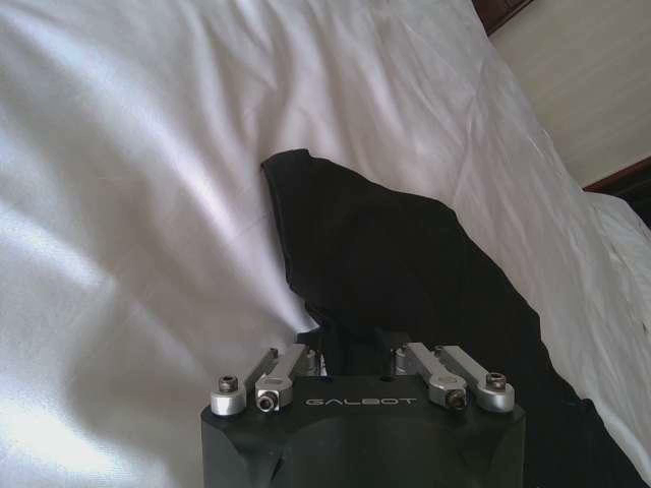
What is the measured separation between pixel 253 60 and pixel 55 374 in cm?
22.4

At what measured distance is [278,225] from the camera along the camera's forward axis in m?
0.225

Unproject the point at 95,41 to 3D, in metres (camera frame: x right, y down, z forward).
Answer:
(-0.112, -0.101, 0.191)

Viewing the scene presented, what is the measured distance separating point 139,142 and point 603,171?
3.874m

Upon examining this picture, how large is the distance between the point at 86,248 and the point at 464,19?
111.1 cm

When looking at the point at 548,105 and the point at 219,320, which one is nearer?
the point at 219,320

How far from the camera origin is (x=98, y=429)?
0.124m

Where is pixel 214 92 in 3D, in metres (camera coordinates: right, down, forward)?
(-0.066, -0.092, 0.232)

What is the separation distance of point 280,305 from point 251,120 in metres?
0.116

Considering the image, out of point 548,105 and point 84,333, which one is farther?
point 548,105

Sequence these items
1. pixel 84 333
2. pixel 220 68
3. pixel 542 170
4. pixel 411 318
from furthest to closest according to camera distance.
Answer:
pixel 542 170 > pixel 411 318 > pixel 220 68 > pixel 84 333

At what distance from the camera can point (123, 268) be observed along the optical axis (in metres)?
0.157

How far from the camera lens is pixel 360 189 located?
0.291m

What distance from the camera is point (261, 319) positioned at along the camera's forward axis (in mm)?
198

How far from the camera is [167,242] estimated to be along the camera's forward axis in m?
0.180

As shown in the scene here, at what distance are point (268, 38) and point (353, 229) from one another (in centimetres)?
15.8

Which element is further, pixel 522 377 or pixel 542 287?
pixel 542 287

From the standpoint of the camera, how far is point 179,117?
0.683 ft

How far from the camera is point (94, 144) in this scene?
0.557 feet

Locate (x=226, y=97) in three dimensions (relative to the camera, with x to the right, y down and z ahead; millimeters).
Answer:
(-60, -91, 237)

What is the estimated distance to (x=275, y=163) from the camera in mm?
238

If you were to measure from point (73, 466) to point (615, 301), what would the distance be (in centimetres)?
97.2

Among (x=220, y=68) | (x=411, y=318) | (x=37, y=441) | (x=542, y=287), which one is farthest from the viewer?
(x=542, y=287)
